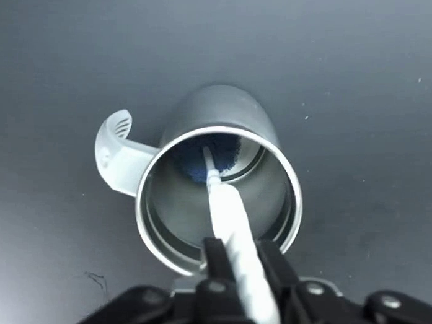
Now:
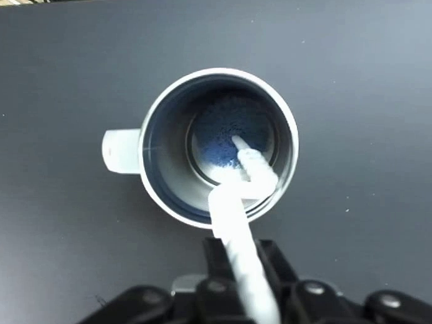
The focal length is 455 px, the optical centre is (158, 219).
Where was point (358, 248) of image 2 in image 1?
[324, 154]
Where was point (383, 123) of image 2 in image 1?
[317, 18]
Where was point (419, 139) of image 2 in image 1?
[357, 24]
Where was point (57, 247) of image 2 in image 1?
[33, 236]
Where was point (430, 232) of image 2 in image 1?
[391, 117]
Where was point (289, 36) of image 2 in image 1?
out of view
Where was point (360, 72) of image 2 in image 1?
out of view
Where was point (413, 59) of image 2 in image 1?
out of view
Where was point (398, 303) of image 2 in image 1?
on the gripper
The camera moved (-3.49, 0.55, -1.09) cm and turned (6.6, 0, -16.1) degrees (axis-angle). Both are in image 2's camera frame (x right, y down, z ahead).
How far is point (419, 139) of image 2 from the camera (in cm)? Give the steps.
Same point in image 1: (357, 24)
Lens distortion: small
Without the rotation = (357, 24) rotated by (-6.6, 0, 16.1) degrees = (388, 142)
Shift in x = 388 - 419 = -31 px
Pixels from centre = 388 - 158 = 230 px
Depth = (focal length * move right - pixels from centre * move ahead) / shift = (455 * (-3.49) - 230 * (-1.09)) / (-31) = (-1587.95 - (-250.7)) / (-31) = -1337.25 / (-31) = 43.1 cm
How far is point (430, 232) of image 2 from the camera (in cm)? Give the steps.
Same point in image 1: (391, 117)
Lens distortion: small
Without the rotation = (391, 117) rotated by (-6.6, 0, 16.1) degrees = (400, 238)
Shift in x = 400 - 430 = -30 px
Pixels from centre = 400 - 158 = 242 px
Depth = (focal length * move right - pixels from centre * move ahead) / shift = (455 * (-3.49) - 242 * (-1.09)) / (-30) = (-1587.95 - (-263.78)) / (-30) = -1324.17 / (-30) = 44.1 cm
